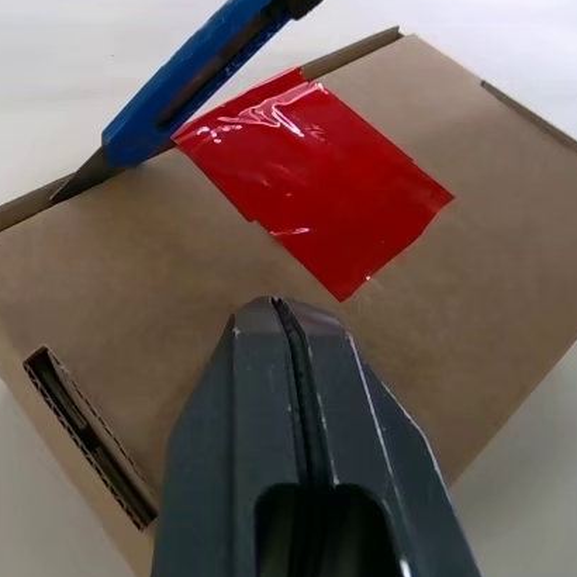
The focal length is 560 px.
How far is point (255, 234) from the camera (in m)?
0.119
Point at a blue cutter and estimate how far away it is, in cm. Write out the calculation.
Position in the image: (211, 48)
Edges: (185, 43), (224, 83)
Apparent span = sqrt((224 - 185)**2 + (83 - 43)**2) = 56 px
True span ~ 1.2 cm
Distance from the camera = focal length * true span / apparent span = 560 * 1.2 / 56 = 12.0 cm
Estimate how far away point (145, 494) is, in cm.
8.5
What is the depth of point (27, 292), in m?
0.102
